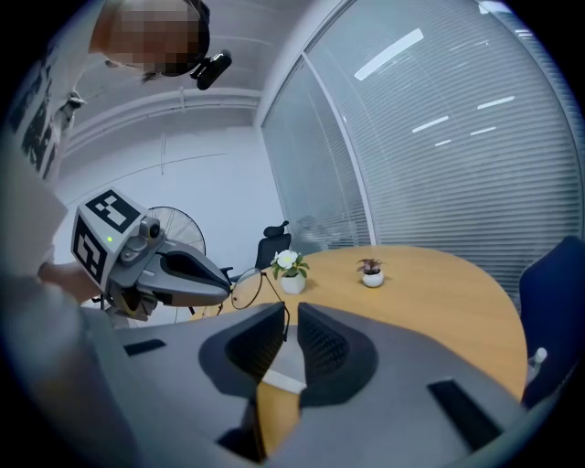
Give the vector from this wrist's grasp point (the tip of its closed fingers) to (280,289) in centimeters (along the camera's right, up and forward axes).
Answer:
(-5.2, -16.0, 41.7)

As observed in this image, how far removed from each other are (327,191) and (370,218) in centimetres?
40.0

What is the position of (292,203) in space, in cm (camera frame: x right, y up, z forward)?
(-2.3, 34.5, 145.9)

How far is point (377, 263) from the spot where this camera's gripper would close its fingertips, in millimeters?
330

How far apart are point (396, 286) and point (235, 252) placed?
1592 mm

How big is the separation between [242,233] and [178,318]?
1247 mm

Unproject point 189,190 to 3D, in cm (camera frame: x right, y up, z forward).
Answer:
(-127.2, 54.3, 138.7)

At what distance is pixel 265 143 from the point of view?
1627 mm

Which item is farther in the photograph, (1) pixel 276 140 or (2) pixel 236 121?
(2) pixel 236 121

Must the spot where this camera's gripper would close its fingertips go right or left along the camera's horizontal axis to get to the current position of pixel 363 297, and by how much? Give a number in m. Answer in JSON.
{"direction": "right", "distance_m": 0.192}

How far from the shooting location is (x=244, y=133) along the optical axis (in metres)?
1.687

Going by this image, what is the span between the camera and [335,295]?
38.7cm

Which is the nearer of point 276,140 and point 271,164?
point 276,140

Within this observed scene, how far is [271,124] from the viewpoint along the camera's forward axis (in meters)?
1.384

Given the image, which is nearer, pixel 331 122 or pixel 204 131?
pixel 331 122

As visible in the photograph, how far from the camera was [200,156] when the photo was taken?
56.83 inches

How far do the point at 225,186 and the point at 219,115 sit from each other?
125.5 cm

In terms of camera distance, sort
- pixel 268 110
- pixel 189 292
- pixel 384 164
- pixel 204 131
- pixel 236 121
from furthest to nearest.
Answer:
pixel 236 121, pixel 204 131, pixel 268 110, pixel 384 164, pixel 189 292

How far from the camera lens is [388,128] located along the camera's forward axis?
0.504 metres

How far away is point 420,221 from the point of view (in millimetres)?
522

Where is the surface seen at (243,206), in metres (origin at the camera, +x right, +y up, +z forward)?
(-0.637, 0.364, 1.629)

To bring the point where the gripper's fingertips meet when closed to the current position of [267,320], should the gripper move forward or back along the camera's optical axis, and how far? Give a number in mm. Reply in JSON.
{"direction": "back", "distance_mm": 25}

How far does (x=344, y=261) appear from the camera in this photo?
63.8cm

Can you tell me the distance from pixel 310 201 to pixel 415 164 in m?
0.846

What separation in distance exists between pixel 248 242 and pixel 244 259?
204mm

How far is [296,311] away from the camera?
0.358m

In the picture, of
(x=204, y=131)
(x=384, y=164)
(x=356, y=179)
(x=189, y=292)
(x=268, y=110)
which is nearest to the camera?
(x=189, y=292)
